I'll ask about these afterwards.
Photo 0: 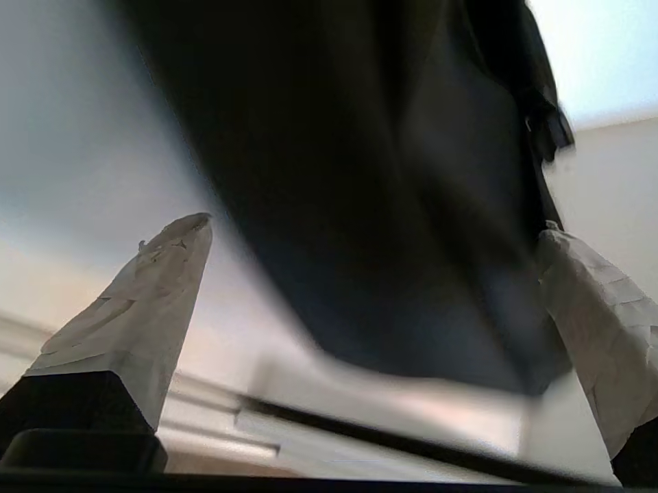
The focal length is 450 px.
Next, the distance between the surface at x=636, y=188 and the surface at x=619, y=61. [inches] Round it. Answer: Around 7in, point to point.
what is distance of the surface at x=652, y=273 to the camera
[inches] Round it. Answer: I'd estimate 21in.
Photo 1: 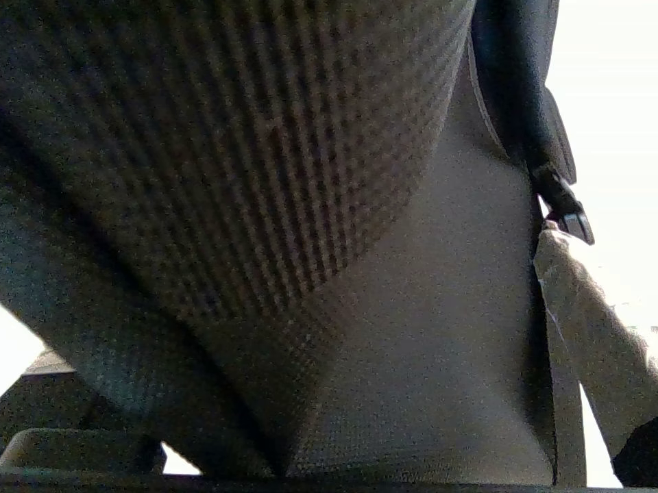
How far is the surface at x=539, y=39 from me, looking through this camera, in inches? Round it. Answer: Roughly 8in from the viewpoint.
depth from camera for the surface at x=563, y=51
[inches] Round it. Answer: It's about 19in away.
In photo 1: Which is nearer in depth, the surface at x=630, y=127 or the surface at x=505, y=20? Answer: The surface at x=505, y=20, it seems.
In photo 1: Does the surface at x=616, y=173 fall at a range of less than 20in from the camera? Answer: nope
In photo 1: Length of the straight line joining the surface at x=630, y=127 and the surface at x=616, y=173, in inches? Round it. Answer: Looks like 3in.
